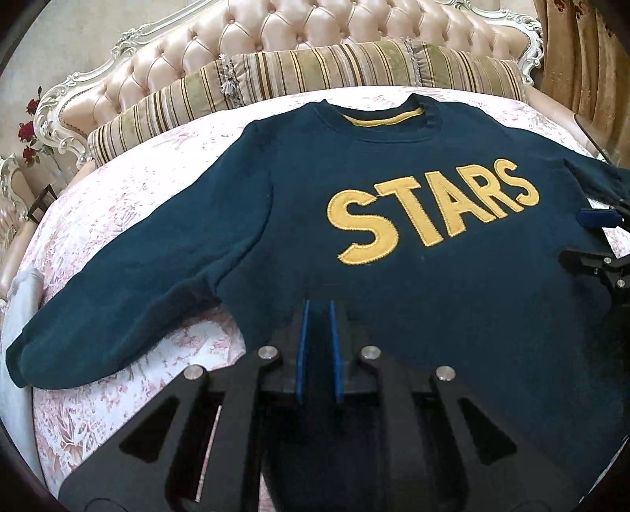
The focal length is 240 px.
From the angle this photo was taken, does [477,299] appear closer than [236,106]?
Yes

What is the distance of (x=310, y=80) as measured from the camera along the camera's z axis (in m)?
0.507

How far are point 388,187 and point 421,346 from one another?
0.385 feet

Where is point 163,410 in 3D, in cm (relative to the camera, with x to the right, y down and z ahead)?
(-4.5, 4.7, 4.7)

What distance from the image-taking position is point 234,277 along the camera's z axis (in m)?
0.135

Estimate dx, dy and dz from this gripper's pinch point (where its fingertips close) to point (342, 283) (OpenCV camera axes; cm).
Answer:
(1.4, -1.5, 0.2)

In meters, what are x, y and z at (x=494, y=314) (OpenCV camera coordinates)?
(0.104, 0.039, 0.111)

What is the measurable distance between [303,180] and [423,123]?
16.9 cm

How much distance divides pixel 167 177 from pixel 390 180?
237 mm

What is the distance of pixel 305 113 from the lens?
9.11 inches

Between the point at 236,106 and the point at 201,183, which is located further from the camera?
the point at 236,106

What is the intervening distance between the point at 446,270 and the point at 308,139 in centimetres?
17.0

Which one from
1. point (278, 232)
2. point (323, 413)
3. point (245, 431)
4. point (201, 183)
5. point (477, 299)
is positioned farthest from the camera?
point (201, 183)

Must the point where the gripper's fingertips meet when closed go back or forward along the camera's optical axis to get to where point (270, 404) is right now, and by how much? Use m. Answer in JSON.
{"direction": "back", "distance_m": 0.068}

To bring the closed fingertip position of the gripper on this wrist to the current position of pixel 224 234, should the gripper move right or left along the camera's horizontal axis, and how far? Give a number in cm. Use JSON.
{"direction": "left", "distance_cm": 6.5}

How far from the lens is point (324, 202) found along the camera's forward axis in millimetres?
170

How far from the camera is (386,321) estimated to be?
119mm

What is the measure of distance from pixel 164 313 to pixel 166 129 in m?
0.616

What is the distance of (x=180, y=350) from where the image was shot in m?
0.121

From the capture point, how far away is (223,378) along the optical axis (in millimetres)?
66

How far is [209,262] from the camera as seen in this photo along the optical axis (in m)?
0.146

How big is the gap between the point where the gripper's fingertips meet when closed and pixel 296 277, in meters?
0.023

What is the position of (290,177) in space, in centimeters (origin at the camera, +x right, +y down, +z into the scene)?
(-2.3, -5.6, 18.9)

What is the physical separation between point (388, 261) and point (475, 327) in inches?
2.58

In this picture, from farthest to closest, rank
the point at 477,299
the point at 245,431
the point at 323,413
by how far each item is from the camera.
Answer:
the point at 477,299 → the point at 323,413 → the point at 245,431

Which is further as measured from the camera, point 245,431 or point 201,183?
point 201,183

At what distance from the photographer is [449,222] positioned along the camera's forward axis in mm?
150
